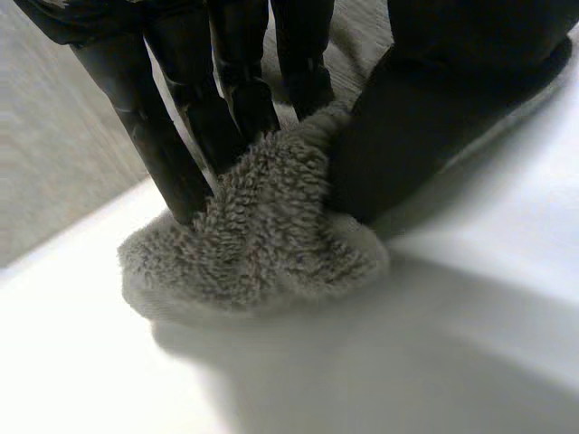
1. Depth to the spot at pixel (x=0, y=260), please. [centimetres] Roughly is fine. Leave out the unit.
53
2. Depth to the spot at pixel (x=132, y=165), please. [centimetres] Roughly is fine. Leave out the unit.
61
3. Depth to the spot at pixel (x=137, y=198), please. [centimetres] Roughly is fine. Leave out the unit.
56
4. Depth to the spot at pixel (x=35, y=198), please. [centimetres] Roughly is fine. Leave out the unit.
55
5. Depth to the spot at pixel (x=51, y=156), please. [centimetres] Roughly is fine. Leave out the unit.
55
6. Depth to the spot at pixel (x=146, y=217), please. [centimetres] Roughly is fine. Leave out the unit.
49
